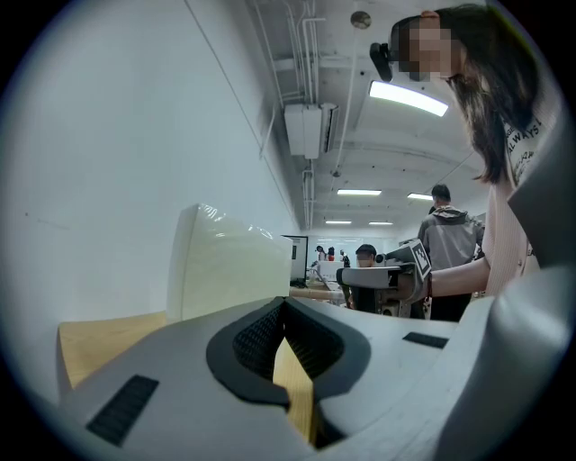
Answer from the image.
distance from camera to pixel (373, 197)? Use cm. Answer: 358.3 cm
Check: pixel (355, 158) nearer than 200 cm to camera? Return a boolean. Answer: false
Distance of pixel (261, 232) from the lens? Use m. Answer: 0.219 m
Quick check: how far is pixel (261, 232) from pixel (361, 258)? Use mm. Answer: 1179 mm
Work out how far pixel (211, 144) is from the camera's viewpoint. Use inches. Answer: 24.8 in
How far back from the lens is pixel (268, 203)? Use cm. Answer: 164.0 cm
